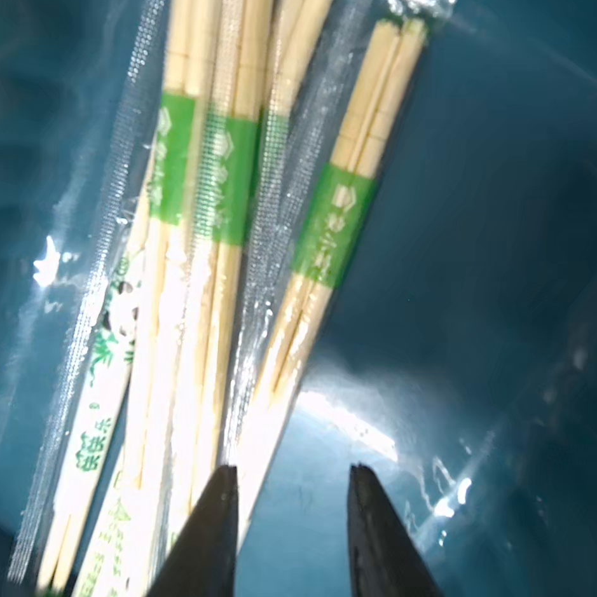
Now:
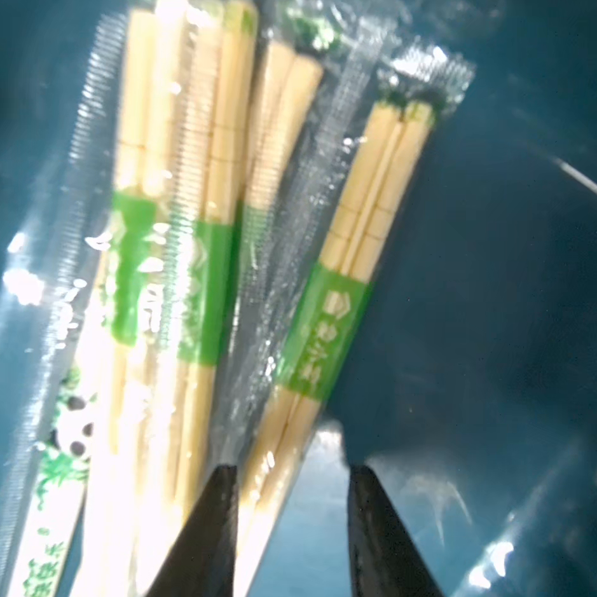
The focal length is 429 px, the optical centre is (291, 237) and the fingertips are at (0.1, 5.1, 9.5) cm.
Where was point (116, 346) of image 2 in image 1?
[161, 226]
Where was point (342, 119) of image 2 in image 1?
[349, 36]
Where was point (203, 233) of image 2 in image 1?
[232, 128]
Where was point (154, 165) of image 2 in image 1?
[194, 70]
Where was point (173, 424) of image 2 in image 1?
[205, 303]
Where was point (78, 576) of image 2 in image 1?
[121, 452]
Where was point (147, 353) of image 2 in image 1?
[185, 234]
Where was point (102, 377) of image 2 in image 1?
[148, 257]
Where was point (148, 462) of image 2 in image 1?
[183, 347]
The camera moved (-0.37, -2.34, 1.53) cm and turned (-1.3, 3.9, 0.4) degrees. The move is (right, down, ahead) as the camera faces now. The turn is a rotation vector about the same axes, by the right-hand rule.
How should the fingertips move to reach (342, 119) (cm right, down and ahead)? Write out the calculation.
Same point in image 1: (349, 36)
Lens distortion: small, but non-square pixels can throw off triangulation
Estimated depth ~ 8.0 cm
Right of the camera = (x - centre x) * depth / focal length = (342 - 291) * 8.0 / 429 = 1.0 cm
Down from the camera = (y - centre y) * depth / focal length = (119 - 237) * 8.0 / 429 = -2.2 cm
From the fingertips = (right, down, depth) - fingertips = (1.0, -2.2, 8.0) - (0.1, 5.1, 9.5) = (0.9, -7.3, -1.5) cm
Between the fingers? no
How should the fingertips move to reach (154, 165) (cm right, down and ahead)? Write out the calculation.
Same point in image 1: (194, 70)
Lens distortion: small, but non-square pixels can throw off triangulation
Estimated depth ~ 7.8 cm
Right of the camera = (x - centre x) * depth / focal length = (154 - 291) * 7.8 / 429 = -2.5 cm
Down from the camera = (y - centre y) * depth / focal length = (165 - 237) * 7.8 / 429 = -1.3 cm
From the fingertips = (right, down, depth) - fingertips = (-2.5, -1.3, 7.8) - (0.1, 5.1, 9.5) = (-2.6, -6.4, -1.7) cm
Between the fingers? no
